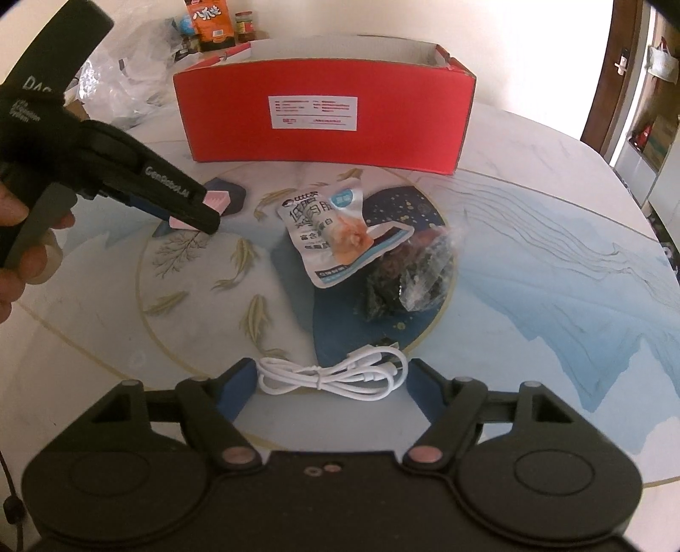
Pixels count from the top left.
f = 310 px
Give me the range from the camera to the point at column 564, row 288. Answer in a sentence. Along the camera's viewing axis, the point at column 564, row 288 is 19.8 centimeters out.
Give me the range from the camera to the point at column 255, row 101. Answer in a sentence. Along the camera's viewing axis, the point at column 255, row 101 is 24.7 centimeters out.
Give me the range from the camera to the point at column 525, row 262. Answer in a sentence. Along the camera's viewing axis, the point at column 525, row 262 is 21.5 centimeters out.
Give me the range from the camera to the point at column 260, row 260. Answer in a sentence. Along the camera's viewing axis, the point at column 260, row 260 is 21.7 centimeters out.
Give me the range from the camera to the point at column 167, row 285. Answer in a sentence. Along the camera's viewing axis, the point at column 167, row 285 is 20.5 centimeters out.
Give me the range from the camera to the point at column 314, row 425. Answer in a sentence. Along the camera's viewing axis, the point at column 314, row 425 is 14.7 centimeters out.
